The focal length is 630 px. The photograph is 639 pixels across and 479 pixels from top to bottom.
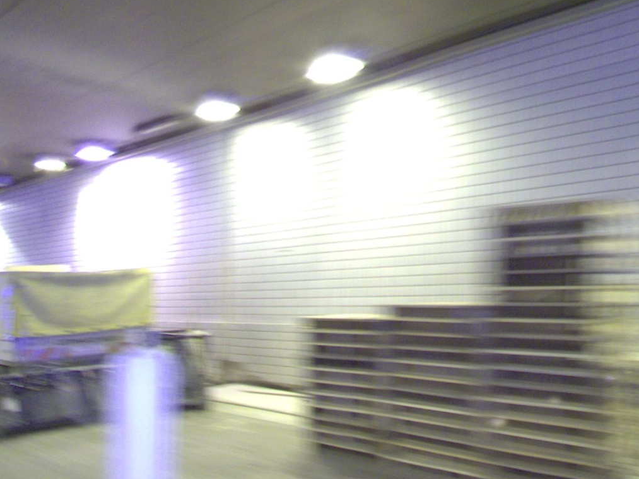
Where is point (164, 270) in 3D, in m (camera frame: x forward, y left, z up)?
(12.20, 2.81, -0.58)

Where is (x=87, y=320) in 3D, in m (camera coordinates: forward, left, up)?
(9.37, 3.20, -1.13)

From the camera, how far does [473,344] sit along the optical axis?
5.20m

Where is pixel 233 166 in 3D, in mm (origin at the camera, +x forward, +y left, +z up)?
(10800, 1369, 1158)

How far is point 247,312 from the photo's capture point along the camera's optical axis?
33.8ft

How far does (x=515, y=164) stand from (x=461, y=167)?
0.72 metres

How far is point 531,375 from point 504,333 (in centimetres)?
49

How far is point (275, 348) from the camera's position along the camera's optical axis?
31.5 feet

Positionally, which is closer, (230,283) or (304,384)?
(304,384)

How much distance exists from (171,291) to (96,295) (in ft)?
8.31

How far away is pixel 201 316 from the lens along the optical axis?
36.2 ft

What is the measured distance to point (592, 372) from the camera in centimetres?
399

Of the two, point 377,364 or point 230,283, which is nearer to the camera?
point 377,364

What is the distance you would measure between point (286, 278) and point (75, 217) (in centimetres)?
740

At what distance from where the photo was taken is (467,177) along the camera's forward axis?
7302 millimetres

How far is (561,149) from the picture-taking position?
21.1 ft

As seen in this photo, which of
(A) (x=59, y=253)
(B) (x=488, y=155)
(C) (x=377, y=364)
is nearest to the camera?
(C) (x=377, y=364)

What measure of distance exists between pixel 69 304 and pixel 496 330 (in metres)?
6.52

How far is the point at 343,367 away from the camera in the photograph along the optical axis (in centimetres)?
591

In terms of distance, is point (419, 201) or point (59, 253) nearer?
point (419, 201)

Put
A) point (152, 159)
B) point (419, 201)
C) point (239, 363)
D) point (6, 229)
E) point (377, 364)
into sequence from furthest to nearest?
point (6, 229) → point (152, 159) → point (239, 363) → point (419, 201) → point (377, 364)

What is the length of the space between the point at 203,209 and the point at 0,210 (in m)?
9.26

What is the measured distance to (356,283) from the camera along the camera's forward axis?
28.1ft
